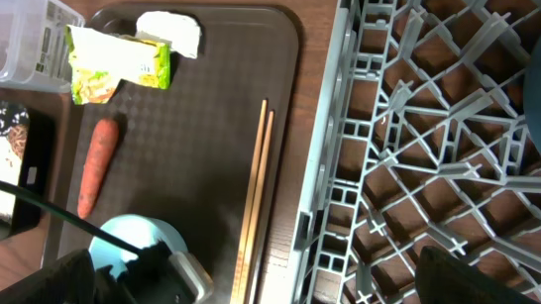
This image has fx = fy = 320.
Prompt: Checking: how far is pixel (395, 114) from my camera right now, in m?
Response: around 0.318 m

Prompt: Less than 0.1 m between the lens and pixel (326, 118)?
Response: nope

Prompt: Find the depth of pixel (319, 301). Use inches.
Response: around 12.9 in

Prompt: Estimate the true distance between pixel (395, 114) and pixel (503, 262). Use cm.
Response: around 16.3 cm

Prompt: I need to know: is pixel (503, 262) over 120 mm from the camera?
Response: yep

